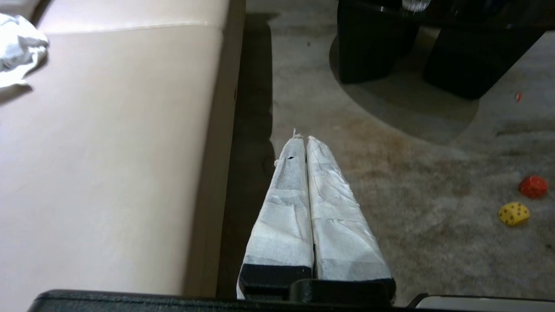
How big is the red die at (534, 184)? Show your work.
True size: about 7.1 cm
Opposite edges: (528, 197), (539, 176)
Apparent size = sqrt((539 - 528)^2 + (197 - 176)^2) = 24 px
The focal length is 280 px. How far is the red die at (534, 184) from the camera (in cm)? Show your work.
Depth = focal length * true size / apparent size = 280 * 7.1 / 24 = 82.8 cm
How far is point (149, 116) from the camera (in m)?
0.467
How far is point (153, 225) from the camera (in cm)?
35.1
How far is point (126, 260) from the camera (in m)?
0.322
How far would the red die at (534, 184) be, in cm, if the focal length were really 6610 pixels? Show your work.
Depth = focal length * true size / apparent size = 6610 * 7.1 / 24 = 1955.5 cm
